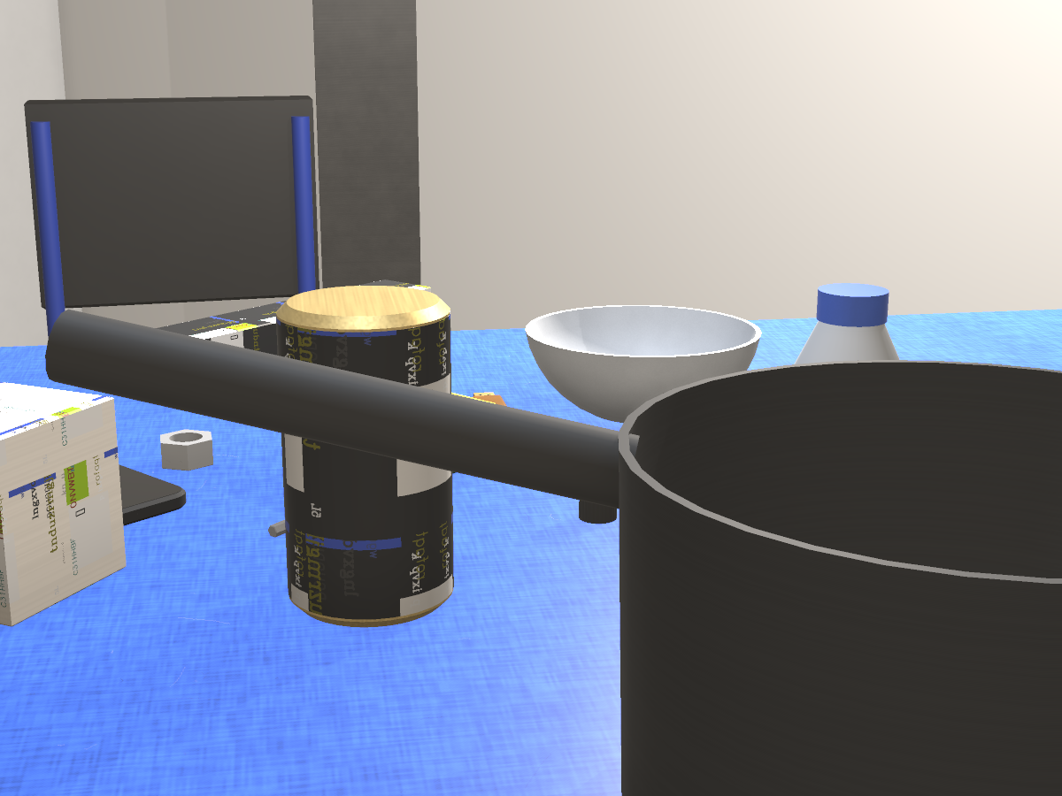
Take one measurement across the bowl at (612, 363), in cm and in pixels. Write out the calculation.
Actual size ≈ 11.7 cm
Edges: (537, 363), (750, 363)
Size in the image = 750 − 537 = 213 px
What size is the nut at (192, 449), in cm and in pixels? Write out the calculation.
Actual size ≈ 2.5 cm
Edges: (161, 451), (212, 448)
Size in the image = √((212 − 161)² + (451 − 448)²) = 51 px
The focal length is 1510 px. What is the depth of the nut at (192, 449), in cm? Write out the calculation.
Distance from the camera = focal length × actual size / size in the image = 1510 × 2.5 / 51 = 74.0 cm
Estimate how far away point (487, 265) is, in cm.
366.6
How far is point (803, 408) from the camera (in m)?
0.51
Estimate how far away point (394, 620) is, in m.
0.58
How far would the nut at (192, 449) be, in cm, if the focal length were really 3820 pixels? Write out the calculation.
Distance from the camera = focal length × actual size / size in the image = 3820 × 2.5 / 51 = 187.3 cm
